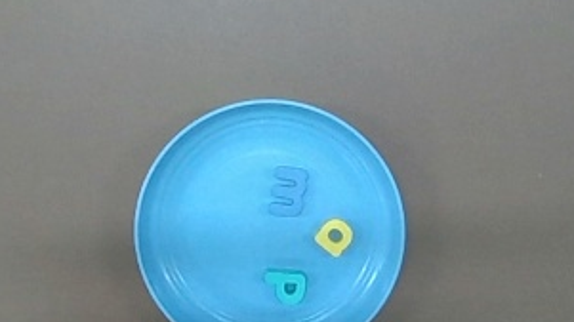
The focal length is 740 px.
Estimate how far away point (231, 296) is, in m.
0.56
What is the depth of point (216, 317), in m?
0.56
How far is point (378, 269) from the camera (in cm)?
54.6
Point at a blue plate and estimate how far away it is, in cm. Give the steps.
Position in the image: (269, 208)
Opposite edges: (136, 231), (403, 231)
Size in pixels = 403 - 136 = 267 px
Real size ≈ 19.5 cm
Distance = focal length · real size / size in pixels = 740 · 19.5 / 267 = 54.0 cm
